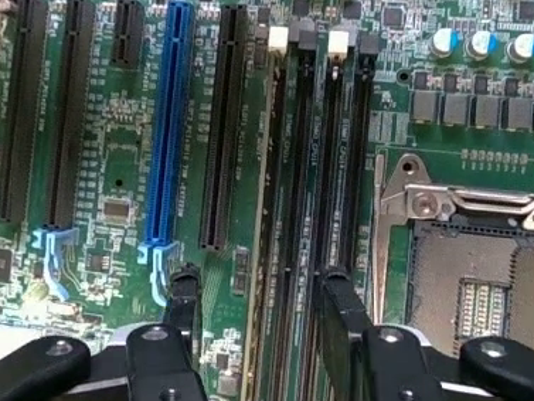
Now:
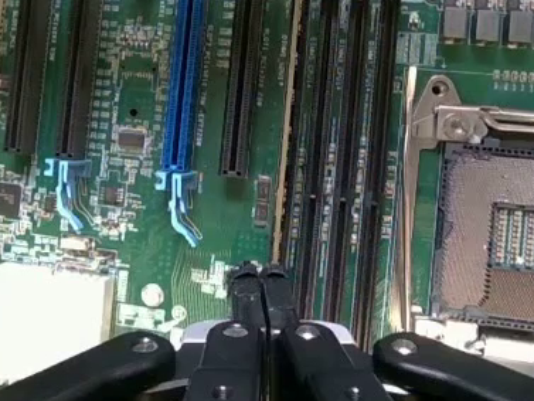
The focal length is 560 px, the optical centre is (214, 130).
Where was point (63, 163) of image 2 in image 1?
[50, 235]
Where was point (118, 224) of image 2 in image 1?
[104, 290]
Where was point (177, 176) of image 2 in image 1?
[158, 250]
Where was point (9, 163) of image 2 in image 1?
[0, 230]
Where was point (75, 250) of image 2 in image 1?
[63, 314]
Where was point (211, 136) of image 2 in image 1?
[192, 208]
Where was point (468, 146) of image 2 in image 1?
[436, 224]
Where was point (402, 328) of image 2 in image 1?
hidden
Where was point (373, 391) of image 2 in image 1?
on the gripper
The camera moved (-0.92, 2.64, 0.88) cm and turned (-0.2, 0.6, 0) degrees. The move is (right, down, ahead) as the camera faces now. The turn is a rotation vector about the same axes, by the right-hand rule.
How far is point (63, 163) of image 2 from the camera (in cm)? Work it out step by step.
In image 1: (50, 235)
Lens distortion: small
With the camera's turn undone = (50, 235) rotated by (0.2, -0.6, 0) degrees = (44, 233)
Parallax in y = 233 - 163 = 70 px
Pixels from centre = 233 - 130 = 103 px
Depth = (focal length × move down - pixels from centre × move ahead) / parallax = (560 × 2.64 - 103 × 0.88) / 70 = (1478.4 - 90.64) / 70 = 1387.76 / 70 = 19.8 cm
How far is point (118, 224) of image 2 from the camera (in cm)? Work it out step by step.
In image 1: (104, 290)
Lens distortion: small
With the camera's turn undone = (104, 290) rotated by (0.2, -0.6, 0) degrees = (98, 288)
Parallax in y = 288 - 224 = 64 px
Pixels from centre = 288 - 130 = 158 px
Depth = (focal length × move down - pixels from centre × move ahead) / parallax = (560 × 2.64 - 158 × 0.88) / 64 = (1478.4 - 139.04) / 64 = 1339.36 / 64 = 20.9 cm
